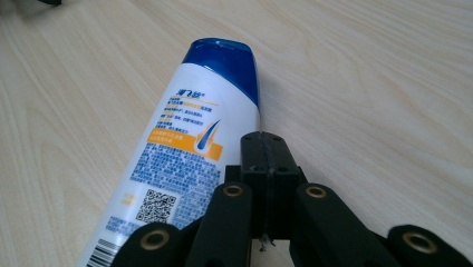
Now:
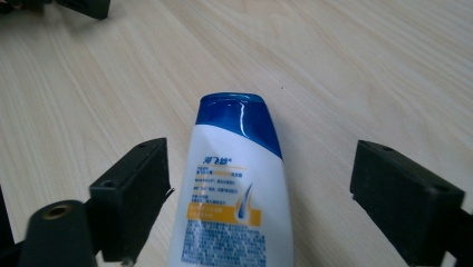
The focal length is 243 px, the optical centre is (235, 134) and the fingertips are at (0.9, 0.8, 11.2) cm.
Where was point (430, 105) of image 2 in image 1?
[360, 51]
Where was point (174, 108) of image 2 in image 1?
[122, 75]
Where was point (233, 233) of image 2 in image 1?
[188, 161]
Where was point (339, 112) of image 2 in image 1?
[279, 64]
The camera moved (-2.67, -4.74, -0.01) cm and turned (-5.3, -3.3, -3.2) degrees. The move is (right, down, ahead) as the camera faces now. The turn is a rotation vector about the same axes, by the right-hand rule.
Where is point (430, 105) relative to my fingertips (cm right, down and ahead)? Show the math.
Same point in image 1: (360, 51)
Lens distortion: small
Without the rotation = (360, 51) rotated by (5.3, 3.3, 3.2) degrees = (389, 30)
Disparity in y = 30 - 105 = -75 px
Pixels from centre = 30 - 134 = -104 px
Depth = (focal length × move down - pixels from centre × move ahead) / disparity = (243 × (-4.74) - (-104) × (-0.01)) / (-75) = (-1151.82 - 1.04) / (-75) = -1152.86 / (-75) = 15.4 cm
Right of the camera = (x - centre x) × depth / focal length = (430 - 235) × 15.4 / 243 = 12.4 cm
Down from the camera = (y - centre y) × depth / focal length = (105 - 134) × 15.4 / 243 = -1.8 cm
Offset = (right, down, depth) - fingertips = (12.4, -1.8, 15.4) - (0.9, 0.8, 11.2) = (11.5, -2.6, 4.2) cm
Between the fingers? no
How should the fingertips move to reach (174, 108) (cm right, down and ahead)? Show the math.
Same point in image 1: (122, 75)
Lens distortion: small
Without the rotation = (122, 75) rotated by (5.3, 3.3, 3.2) degrees = (140, 46)
Disparity in y = 46 - 108 = -62 px
Pixels from centre = 46 - 134 = -88 px
Depth = (focal length × move down - pixels from centre × move ahead) / disparity = (243 × (-4.74) - (-88) × (-0.01)) / (-62) = (-1151.82 - 0.88) / (-62) = -1152.7 / (-62) = 18.6 cm
Right of the camera = (x - centre x) × depth / focal length = (174 - 235) × 18.6 / 243 = -4.7 cm
Down from the camera = (y - centre y) × depth / focal length = (108 - 134) × 18.6 / 243 = -2.0 cm
Offset = (right, down, depth) - fingertips = (-4.7, -2.0, 18.6) - (0.9, 0.8, 11.2) = (-5.6, -2.8, 7.4) cm
Between the fingers? no
